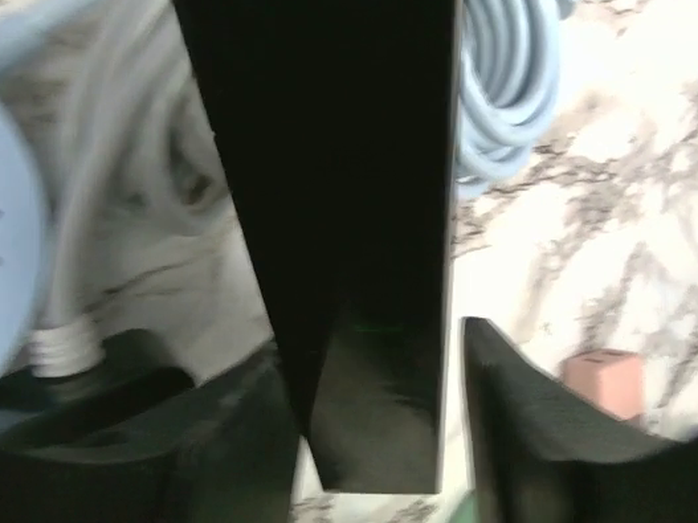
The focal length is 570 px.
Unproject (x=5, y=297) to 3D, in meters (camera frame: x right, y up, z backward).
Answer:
(-0.078, -0.008, -0.141)

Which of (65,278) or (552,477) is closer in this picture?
(552,477)

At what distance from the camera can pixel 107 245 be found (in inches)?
7.16

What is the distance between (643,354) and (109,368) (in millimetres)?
314

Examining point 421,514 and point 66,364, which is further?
point 421,514

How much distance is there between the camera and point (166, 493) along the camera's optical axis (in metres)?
0.062

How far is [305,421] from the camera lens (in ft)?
0.402

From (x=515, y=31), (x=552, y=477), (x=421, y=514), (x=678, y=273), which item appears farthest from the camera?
(x=678, y=273)

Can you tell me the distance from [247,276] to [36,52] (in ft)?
0.292

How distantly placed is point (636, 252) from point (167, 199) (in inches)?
11.23

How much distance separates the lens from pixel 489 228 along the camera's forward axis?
266 mm

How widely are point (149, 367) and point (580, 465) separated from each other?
0.117 meters

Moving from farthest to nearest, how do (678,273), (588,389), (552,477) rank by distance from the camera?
(678,273) → (588,389) → (552,477)

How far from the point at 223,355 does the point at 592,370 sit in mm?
190

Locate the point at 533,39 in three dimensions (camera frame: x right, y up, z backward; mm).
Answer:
(68, 82, -202)

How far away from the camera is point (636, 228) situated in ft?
1.088

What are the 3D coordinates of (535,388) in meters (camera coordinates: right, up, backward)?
(0.031, -0.021, -0.092)

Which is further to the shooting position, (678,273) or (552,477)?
(678,273)

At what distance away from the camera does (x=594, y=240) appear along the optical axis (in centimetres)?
30.9

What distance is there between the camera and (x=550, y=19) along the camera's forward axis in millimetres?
201

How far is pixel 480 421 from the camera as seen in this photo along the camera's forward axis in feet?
0.387

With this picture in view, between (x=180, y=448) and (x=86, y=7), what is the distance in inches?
4.97

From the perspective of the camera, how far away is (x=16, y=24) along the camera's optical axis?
0.148 meters
